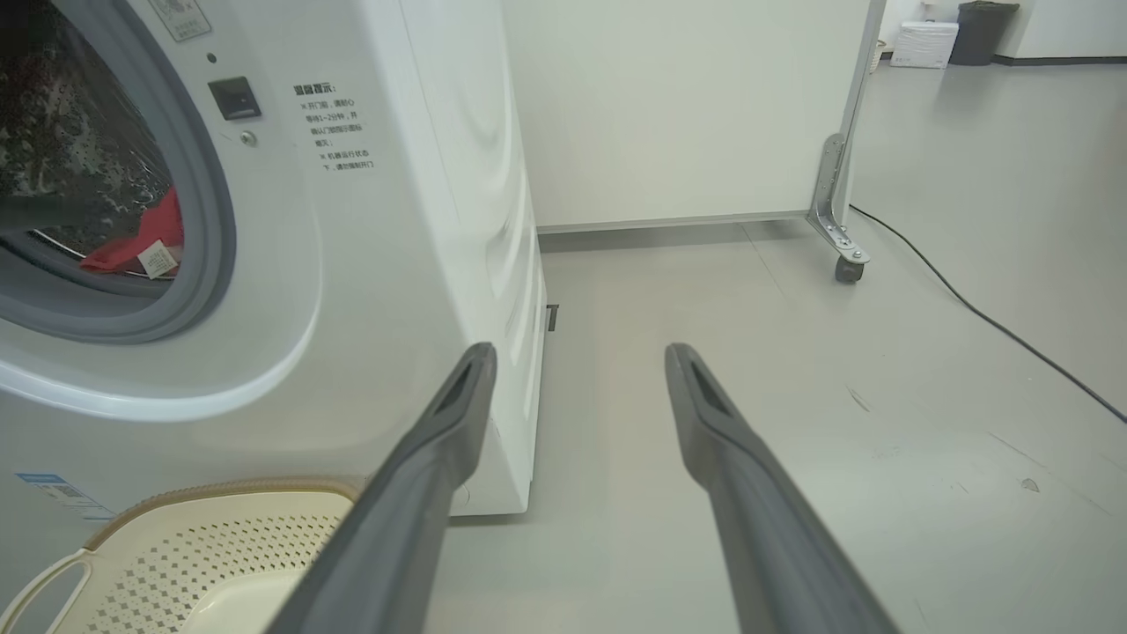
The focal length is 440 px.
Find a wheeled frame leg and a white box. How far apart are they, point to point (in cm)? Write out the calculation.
Wheeled frame leg: at (823, 218), depth ~ 85.5 cm
White box: at (925, 42), depth ~ 207.0 cm
Difference in the image plane ~ 175.5 cm
Depth difference = 207.0 - 85.5 = 121.5 cm
Distance = sqrt(difference in the image plane**2 + depth difference**2) = sqrt(175.5**2 + 121.5**2) = 213.5 cm
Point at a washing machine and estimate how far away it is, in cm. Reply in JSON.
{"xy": [268, 225], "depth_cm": 27.1}
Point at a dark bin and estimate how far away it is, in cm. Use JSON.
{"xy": [980, 23], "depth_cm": 195.4}
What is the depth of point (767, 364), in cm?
64.8
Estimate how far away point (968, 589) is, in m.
0.39
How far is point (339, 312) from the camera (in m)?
0.29
